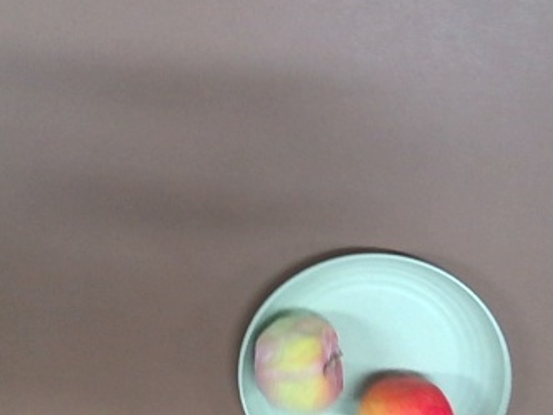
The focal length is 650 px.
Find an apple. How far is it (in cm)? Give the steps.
Position in the image: (297, 350)
Edge pixels: (298, 314), (298, 412)
Apparent size = 412 - 314 = 98 px
Actual size ≈ 7.6 cm
Depth = focal length × actual size / apparent size = 650 × 7.6 / 98 = 50.4 cm
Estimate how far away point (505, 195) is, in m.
0.52
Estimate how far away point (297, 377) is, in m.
0.49
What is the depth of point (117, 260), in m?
0.56
